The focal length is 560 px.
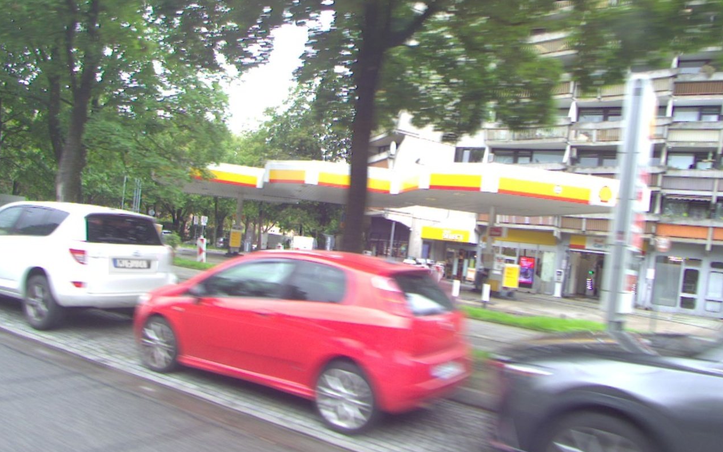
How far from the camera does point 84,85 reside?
40.4 feet

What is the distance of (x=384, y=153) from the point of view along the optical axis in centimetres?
3995

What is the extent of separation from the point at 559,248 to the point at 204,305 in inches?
1392

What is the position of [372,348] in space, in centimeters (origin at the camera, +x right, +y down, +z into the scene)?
(9, 100, 472)

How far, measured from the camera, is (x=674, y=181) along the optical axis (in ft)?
110

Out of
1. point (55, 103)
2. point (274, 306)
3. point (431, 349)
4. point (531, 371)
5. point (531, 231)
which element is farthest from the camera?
point (531, 231)

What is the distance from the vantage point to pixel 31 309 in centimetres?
771

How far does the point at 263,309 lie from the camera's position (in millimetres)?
5361

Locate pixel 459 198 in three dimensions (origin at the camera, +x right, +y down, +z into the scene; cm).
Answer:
(467, -122, 2689)

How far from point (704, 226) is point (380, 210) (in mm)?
19876

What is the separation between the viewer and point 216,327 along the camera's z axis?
5.71m

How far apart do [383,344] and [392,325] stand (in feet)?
0.57

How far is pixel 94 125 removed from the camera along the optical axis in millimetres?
20939

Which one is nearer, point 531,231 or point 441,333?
point 441,333

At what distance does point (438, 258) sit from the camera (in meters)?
41.4

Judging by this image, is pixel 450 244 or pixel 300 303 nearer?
pixel 300 303

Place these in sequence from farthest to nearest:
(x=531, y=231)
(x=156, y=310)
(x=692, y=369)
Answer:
(x=531, y=231), (x=156, y=310), (x=692, y=369)

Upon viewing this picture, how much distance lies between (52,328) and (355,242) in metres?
4.29

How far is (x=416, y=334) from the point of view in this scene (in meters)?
4.78

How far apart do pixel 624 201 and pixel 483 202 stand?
15.4 meters

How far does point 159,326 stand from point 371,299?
8.91 feet

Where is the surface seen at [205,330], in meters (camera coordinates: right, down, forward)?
(-1.59, 1.03, 5.76)

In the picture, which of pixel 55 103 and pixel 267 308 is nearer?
pixel 267 308
